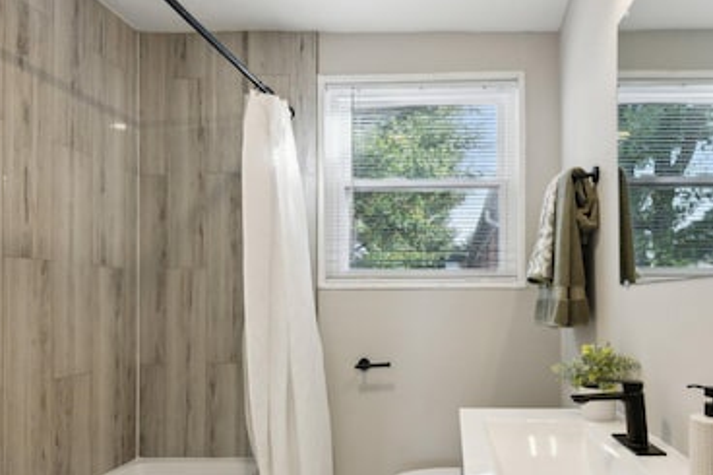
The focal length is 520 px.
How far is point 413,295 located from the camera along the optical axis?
245 cm

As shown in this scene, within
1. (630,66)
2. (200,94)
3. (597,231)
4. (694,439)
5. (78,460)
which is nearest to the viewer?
(694,439)

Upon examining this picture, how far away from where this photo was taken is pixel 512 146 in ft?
8.15

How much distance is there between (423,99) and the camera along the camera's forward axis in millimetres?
2589

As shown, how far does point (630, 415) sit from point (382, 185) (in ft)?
5.56

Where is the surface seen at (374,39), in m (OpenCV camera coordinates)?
(0.11, -0.92, 2.64)

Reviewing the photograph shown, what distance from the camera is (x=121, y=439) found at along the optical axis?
2435mm

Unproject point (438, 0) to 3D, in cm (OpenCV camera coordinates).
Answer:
(37, -99, 234)

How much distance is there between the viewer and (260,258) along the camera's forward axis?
84.2 inches

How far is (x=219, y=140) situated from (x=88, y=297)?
35.7 inches

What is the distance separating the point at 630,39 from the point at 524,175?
1.07 metres

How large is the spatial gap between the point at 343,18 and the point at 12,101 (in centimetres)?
132

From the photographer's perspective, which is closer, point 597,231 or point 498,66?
point 597,231

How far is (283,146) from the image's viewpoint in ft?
7.40

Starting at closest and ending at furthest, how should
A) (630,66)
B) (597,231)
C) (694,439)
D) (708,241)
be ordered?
1. (694,439)
2. (708,241)
3. (630,66)
4. (597,231)

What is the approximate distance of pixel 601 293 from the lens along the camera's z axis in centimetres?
168

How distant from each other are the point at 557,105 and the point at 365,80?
0.91 metres

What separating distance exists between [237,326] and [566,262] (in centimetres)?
155

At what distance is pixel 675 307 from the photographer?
1109mm

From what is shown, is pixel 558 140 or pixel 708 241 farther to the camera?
pixel 558 140

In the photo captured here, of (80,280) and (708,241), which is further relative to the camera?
(80,280)

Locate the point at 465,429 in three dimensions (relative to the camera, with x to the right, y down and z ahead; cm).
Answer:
(30, 53, 136)

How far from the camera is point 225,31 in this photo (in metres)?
2.76
